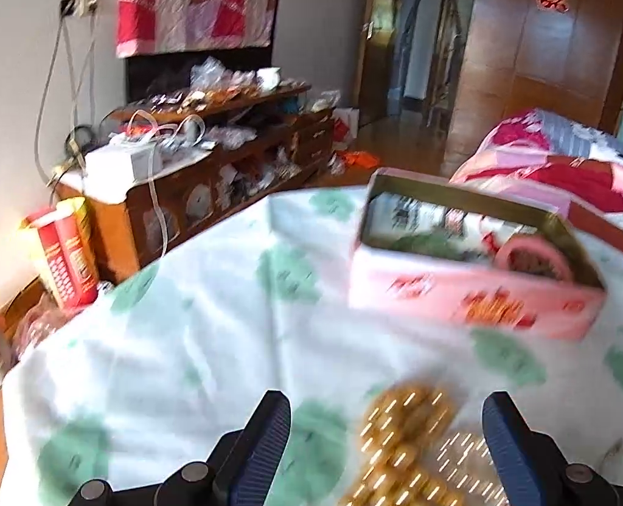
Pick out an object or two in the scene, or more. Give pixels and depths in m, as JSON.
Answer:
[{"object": "cluttered wooden cabinet", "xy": [211, 155], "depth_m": 1.243}, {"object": "open pink tin box", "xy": [466, 271], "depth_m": 0.223}]

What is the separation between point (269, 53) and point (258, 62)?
0.106m

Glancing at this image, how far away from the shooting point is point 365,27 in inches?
106.51

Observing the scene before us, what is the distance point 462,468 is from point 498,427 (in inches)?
3.58

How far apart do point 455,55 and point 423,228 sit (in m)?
3.817

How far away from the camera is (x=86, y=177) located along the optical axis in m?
1.012

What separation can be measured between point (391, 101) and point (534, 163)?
333.5 centimetres

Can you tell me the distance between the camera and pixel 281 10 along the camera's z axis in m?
1.836

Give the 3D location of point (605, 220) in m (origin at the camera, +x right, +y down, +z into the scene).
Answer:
(0.498, -0.075, 0.499)

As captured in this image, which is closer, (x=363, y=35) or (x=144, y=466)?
(x=144, y=466)

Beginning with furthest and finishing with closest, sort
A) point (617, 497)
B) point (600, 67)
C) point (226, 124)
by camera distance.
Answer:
point (600, 67) > point (226, 124) > point (617, 497)

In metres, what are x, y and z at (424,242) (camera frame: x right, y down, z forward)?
(0.101, -0.010, 0.326)

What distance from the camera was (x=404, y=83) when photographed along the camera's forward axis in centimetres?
399.4

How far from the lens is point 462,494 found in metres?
0.139

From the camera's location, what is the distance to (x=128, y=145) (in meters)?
1.017

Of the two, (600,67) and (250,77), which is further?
(600,67)

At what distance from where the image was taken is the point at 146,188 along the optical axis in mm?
1021

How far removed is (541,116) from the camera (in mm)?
1392
